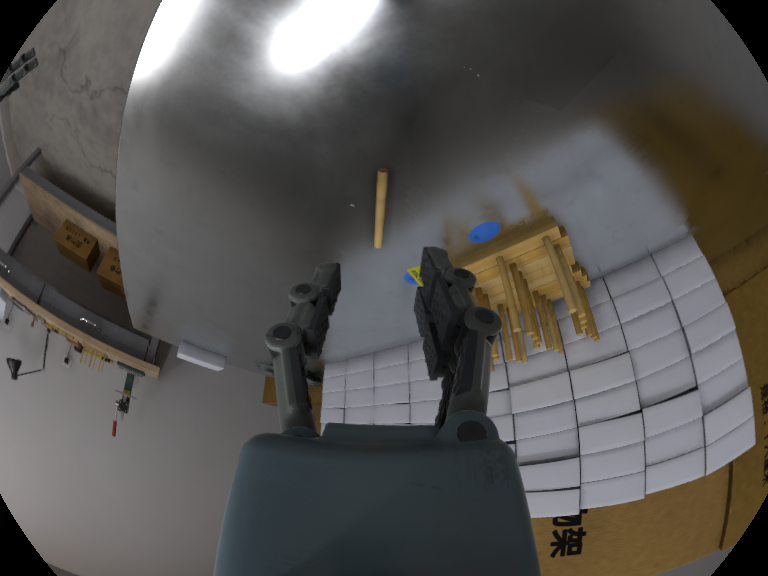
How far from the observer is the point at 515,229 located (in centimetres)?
26.5

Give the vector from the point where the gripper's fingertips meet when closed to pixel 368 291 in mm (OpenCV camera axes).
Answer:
(-20, 6, 240)

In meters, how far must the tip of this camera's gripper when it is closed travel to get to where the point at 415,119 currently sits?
0.130

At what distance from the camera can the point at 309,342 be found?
4.10 inches

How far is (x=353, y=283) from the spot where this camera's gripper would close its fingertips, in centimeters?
22.6

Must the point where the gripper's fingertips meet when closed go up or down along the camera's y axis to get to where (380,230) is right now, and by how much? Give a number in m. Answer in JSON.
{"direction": "up", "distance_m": 0.058}

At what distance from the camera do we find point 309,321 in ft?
0.343

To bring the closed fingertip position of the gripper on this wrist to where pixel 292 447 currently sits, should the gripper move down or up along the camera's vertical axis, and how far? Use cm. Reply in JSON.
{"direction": "down", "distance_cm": 3.6}

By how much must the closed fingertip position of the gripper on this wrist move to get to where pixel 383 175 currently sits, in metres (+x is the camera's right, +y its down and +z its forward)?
(0.002, -0.093, 0.060)

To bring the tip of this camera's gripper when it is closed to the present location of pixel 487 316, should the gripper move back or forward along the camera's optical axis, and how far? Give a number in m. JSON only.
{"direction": "back", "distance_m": 0.054}

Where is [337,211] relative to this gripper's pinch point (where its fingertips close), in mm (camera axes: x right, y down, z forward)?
(-44, -75, 107)

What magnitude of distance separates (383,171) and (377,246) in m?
0.096

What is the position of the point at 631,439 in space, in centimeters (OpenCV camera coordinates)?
(34.5, 21.1, 20.3)

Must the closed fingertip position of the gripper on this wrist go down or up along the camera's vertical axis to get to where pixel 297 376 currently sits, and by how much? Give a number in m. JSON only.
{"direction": "down", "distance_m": 0.031}

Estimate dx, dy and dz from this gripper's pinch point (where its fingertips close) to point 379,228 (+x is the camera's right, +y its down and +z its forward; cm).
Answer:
(-0.2, -5.9, 11.5)

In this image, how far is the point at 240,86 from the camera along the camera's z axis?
0.134 metres

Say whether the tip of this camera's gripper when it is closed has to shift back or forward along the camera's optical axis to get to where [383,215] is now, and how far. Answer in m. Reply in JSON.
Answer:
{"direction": "forward", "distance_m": 0.102}

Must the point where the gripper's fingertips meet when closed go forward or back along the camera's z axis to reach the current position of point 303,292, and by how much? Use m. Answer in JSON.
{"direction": "back", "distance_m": 0.027}
